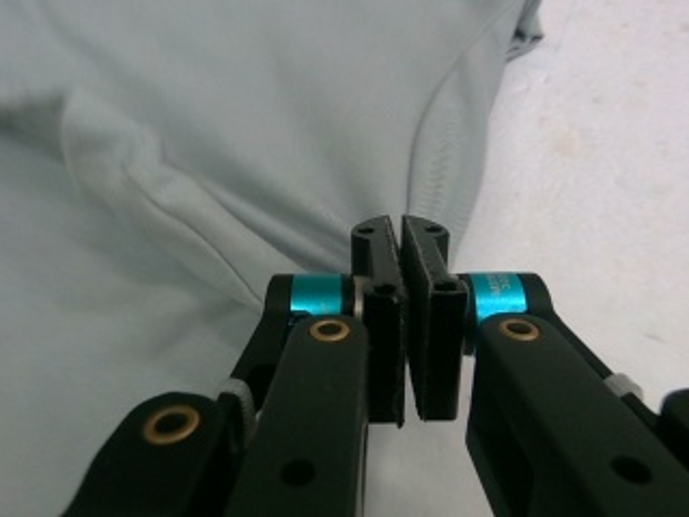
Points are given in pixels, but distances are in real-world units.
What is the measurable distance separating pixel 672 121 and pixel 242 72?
16.7 cm

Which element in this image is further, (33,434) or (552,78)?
(552,78)

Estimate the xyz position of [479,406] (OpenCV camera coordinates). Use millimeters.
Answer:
(22, 24, 76)

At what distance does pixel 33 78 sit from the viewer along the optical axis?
18.2cm

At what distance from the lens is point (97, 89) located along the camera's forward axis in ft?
0.591

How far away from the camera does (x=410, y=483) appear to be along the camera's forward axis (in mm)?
116

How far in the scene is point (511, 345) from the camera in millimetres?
69

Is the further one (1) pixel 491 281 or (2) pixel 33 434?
(2) pixel 33 434

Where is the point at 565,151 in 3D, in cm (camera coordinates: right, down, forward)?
(8.3, -4.0, 17.3)

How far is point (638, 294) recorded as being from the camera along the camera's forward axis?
139mm

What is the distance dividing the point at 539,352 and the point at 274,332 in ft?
0.141

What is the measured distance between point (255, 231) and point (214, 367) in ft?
0.141

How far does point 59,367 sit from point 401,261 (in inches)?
3.80

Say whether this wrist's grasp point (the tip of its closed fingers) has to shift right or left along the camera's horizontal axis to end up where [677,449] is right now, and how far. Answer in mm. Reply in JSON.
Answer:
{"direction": "right", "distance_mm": 30}

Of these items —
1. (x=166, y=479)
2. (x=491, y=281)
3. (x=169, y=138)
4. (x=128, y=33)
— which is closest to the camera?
(x=166, y=479)

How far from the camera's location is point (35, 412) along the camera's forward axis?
11.7cm

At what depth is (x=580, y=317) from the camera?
0.446 feet

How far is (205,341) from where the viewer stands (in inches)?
5.44

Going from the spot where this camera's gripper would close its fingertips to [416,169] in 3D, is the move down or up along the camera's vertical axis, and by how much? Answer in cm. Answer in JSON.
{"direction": "up", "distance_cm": 3.6}

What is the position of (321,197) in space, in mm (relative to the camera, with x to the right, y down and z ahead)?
(-7, -19, 148)

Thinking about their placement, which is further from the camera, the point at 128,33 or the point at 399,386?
the point at 128,33

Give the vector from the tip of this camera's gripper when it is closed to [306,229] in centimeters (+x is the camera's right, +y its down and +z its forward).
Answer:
(-2.2, -1.5, 3.0)

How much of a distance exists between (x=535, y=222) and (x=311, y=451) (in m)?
0.130

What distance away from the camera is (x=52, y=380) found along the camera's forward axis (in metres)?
0.124

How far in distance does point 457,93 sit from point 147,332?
0.135 metres

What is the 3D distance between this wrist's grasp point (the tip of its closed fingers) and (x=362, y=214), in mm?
37

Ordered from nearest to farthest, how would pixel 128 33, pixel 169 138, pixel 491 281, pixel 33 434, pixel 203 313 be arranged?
pixel 491 281
pixel 33 434
pixel 203 313
pixel 169 138
pixel 128 33
